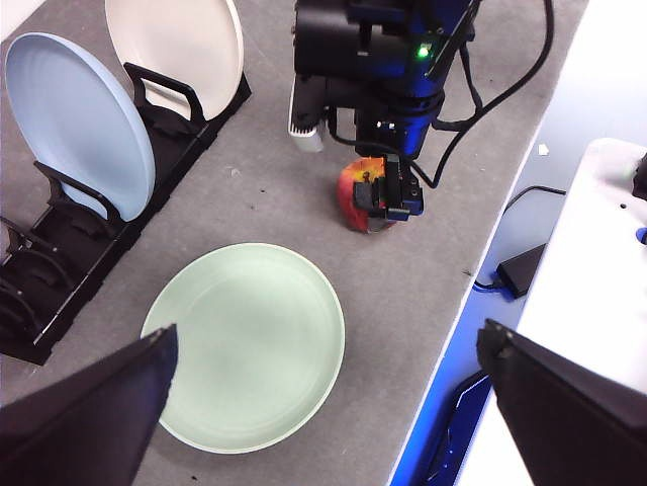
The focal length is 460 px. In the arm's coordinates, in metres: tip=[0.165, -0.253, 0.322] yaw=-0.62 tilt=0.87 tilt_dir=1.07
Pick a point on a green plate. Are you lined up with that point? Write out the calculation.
Green plate: pixel (255, 311)
Spot straight below the gripper: (383, 446)
Error right in the picture ≈ -0.124 m
Error up in the picture ≈ 0.129 m
Picture right, in the arm's axes = (cos(yaw), sin(yaw)) = (cos(-0.62), sin(-0.62)) = (0.814, -0.581)
Picture up, in the arm's axes = (-sin(yaw), cos(yaw)) = (0.581, 0.814)
Move = error right · picture right + error up · picture up = -0.124 · (0.814, -0.581) + 0.129 · (0.581, 0.814) = (-0.026, 0.177) m
Goal = tip + move = (0.165, -0.253) + (-0.026, 0.177) = (0.139, -0.076) m
Distance to move = √((-0.026)² + 0.177²) = 0.179 m
Lined up (within 0.02 m)? 0.179 ≥ 0.02, so no
